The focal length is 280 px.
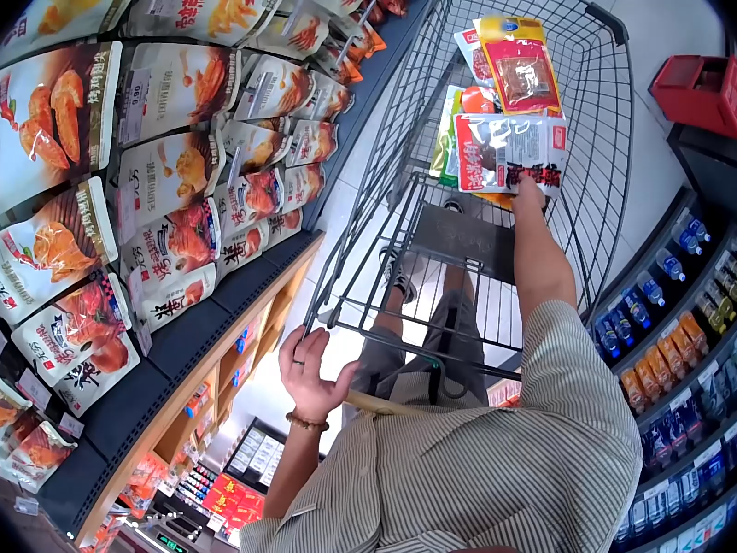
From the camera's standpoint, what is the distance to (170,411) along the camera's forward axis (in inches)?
21.80

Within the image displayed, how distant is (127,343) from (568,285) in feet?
2.86

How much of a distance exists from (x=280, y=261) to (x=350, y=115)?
0.64 m

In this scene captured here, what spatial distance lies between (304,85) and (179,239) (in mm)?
500

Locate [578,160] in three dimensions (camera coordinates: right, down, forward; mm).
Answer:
(480, -266, 477)

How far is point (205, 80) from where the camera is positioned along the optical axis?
1.115 ft

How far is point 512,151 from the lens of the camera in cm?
58.6

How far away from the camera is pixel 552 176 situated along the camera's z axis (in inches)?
23.03

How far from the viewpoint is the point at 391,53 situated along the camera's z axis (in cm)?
81.9

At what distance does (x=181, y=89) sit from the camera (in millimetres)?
307

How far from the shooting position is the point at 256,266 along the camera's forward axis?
1005mm

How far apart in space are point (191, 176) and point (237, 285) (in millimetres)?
508

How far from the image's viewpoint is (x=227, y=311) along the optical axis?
2.680ft

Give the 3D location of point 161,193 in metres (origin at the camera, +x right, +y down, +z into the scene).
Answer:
(-0.390, -0.158, 0.413)

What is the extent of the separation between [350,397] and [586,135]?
721mm

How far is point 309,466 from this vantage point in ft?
1.24

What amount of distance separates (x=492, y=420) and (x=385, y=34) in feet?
3.87

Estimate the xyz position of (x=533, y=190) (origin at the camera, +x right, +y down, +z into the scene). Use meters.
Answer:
(0.344, -0.180, 0.499)
